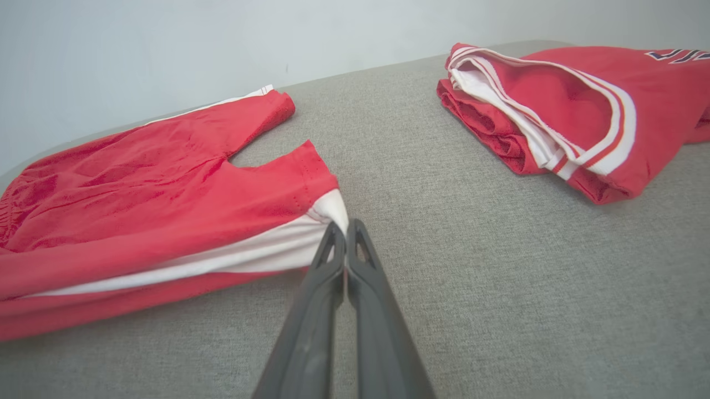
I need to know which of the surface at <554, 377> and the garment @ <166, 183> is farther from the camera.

The garment @ <166, 183> lies farther out.

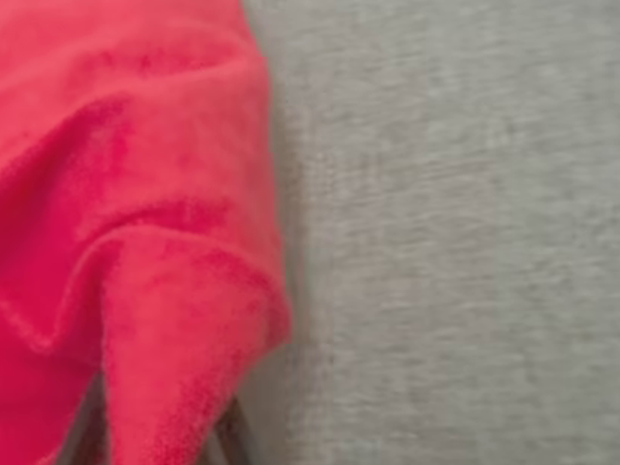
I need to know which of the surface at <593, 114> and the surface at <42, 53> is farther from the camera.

The surface at <593, 114> lies farther out.

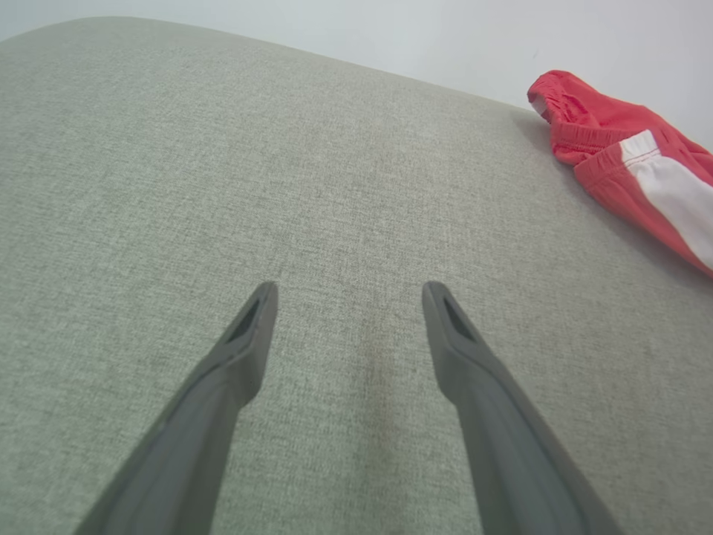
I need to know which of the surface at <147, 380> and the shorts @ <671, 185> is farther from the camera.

The shorts @ <671, 185> lies farther out.

